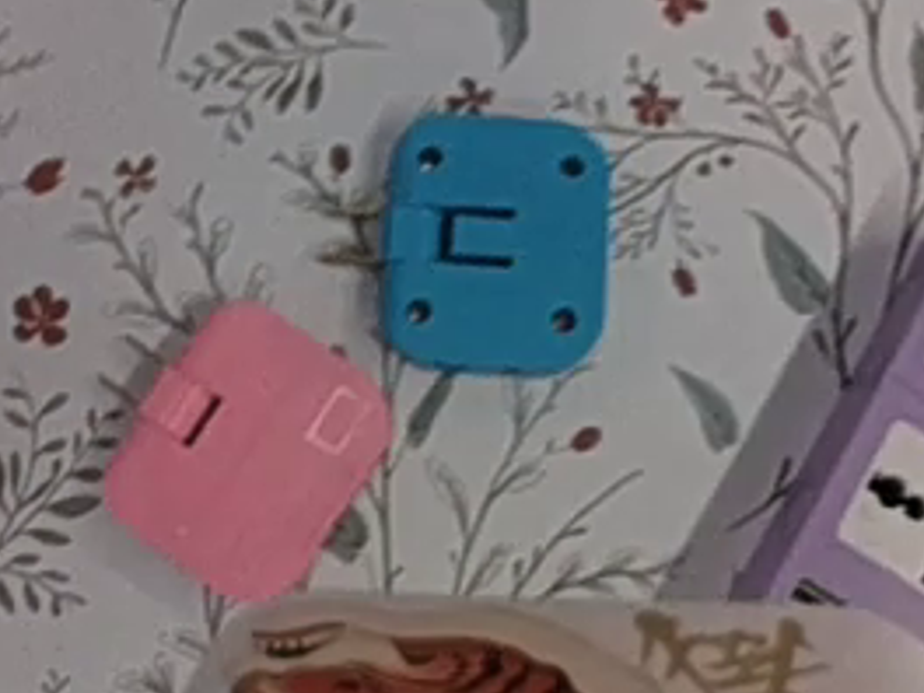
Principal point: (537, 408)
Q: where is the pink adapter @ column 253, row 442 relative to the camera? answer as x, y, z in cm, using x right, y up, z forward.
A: (-6.9, -0.8, 28.4)
